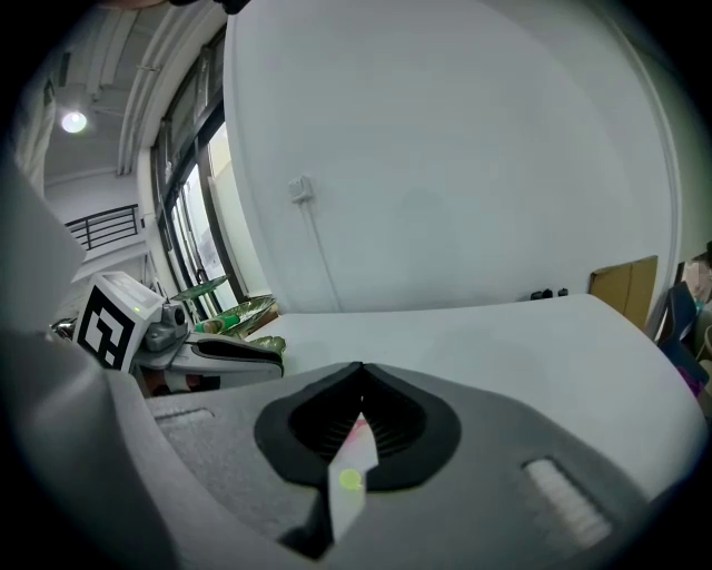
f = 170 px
What's the range from the camera to point <455, 161>? Answer in centimeters. Just the number.
39.9

Is point <226, 369> nearer than 20 centimetres to the camera or not? Reply YES or NO.
YES

Compute the depth of point <283, 259> in camera coordinates. Answer in centimeters. Just the number.
74.5

From the camera, how far is point <497, 277>? Answer in centimeters. Just the number.
46.6

depth from camera for point <288, 247>
Answer in centimeters. Just the number.
71.2

